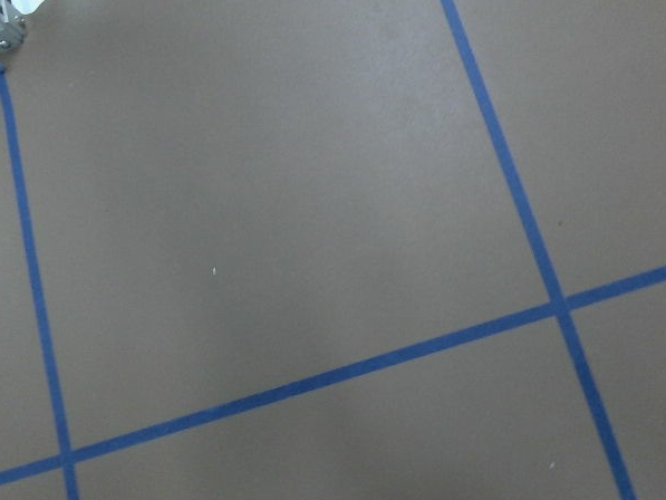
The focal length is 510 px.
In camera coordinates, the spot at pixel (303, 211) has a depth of 41.6 cm.
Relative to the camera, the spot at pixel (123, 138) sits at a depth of 45.2 cm.
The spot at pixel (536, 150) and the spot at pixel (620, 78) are 8.6 cm apart.
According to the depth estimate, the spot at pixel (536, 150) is 39.7 cm from the camera.
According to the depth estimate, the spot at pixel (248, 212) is 42.2 cm from the camera.
